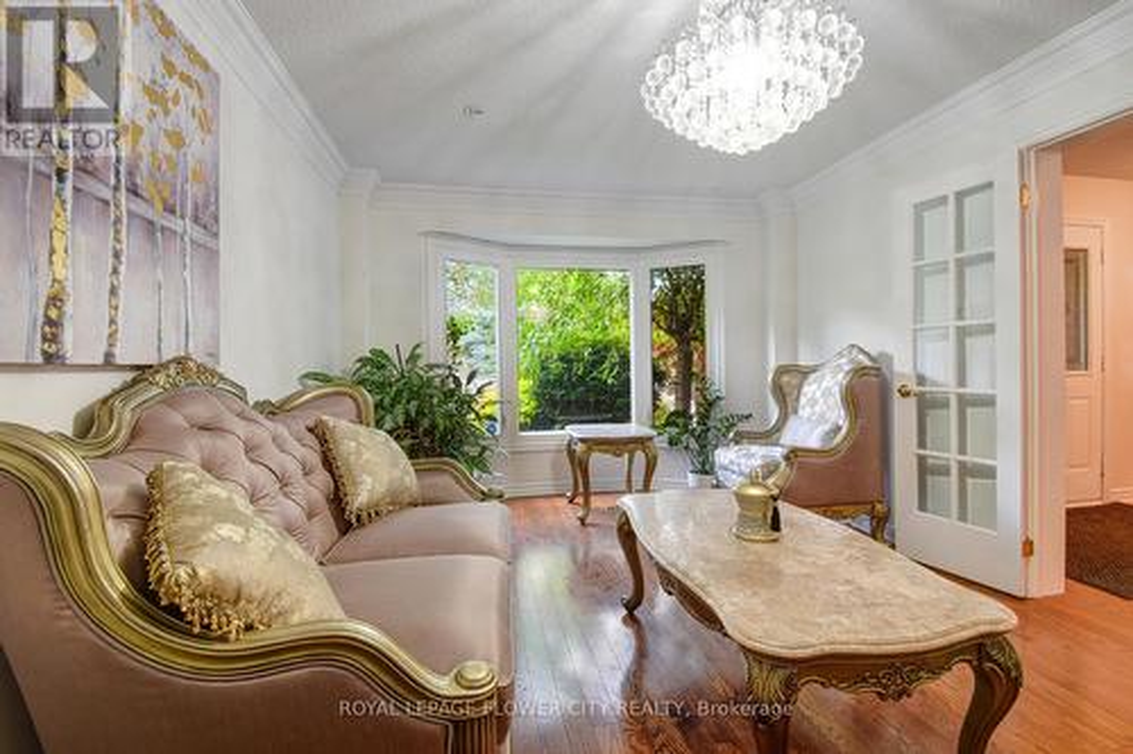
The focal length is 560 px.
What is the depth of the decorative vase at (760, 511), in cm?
179.7
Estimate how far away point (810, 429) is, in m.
3.373
